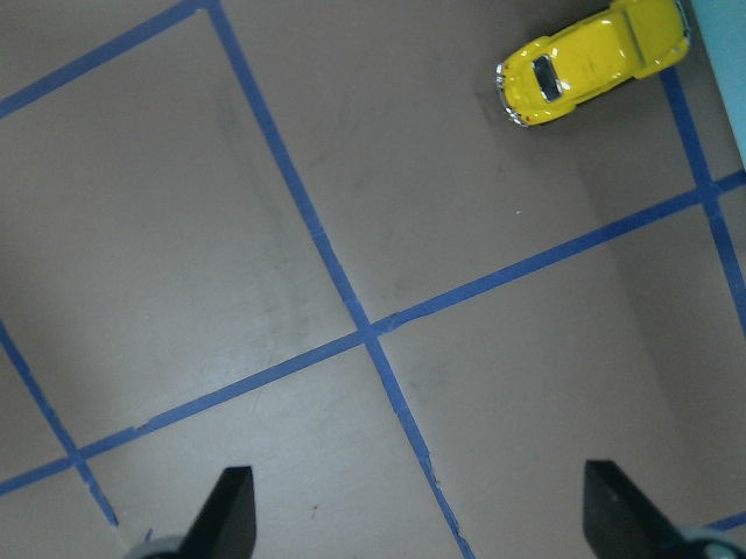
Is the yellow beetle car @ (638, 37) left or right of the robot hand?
Right
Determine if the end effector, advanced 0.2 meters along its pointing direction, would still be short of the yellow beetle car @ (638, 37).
No
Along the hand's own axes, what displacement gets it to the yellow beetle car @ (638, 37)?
0.133 meters right, 0.179 meters up and 0.153 meters forward
